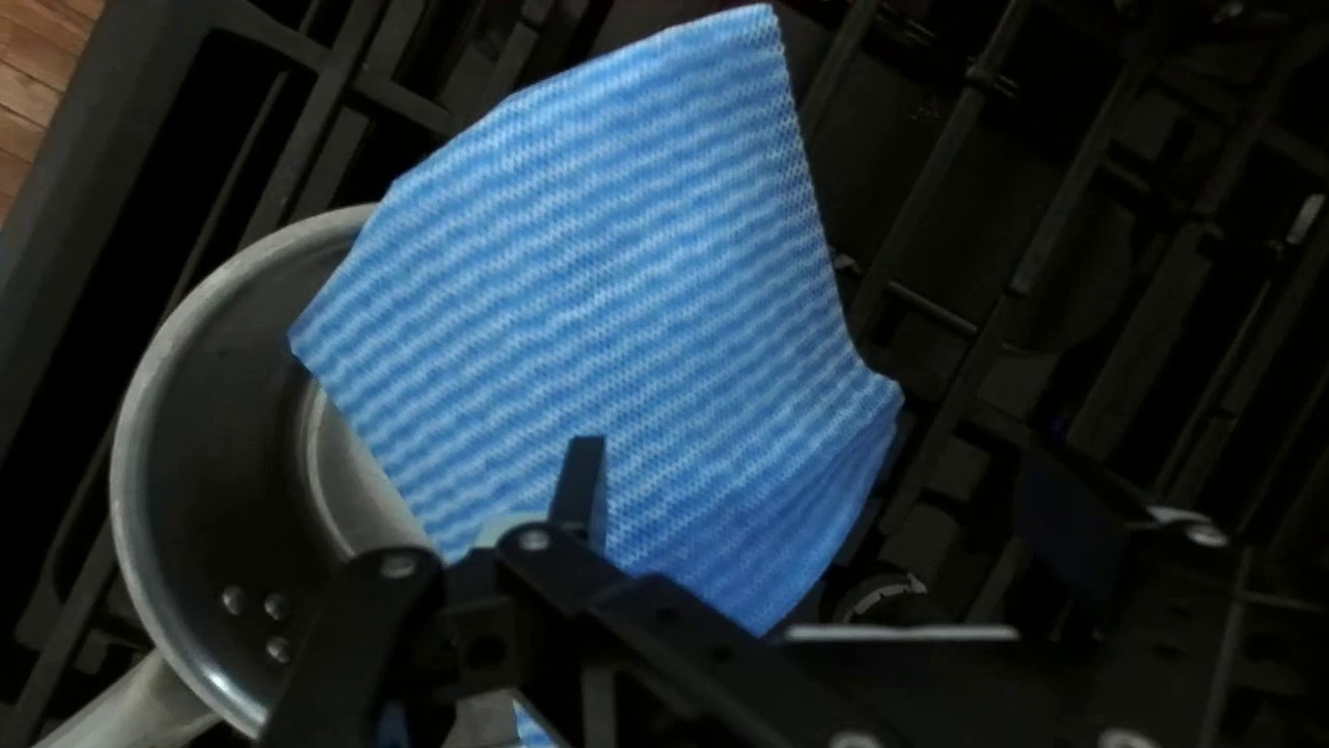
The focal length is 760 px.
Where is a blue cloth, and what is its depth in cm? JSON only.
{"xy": [578, 289], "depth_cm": 18.5}
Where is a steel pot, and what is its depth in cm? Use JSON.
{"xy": [255, 497], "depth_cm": 23.8}
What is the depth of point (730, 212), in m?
0.197
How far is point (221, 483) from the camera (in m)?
0.223
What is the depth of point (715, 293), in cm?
19.4
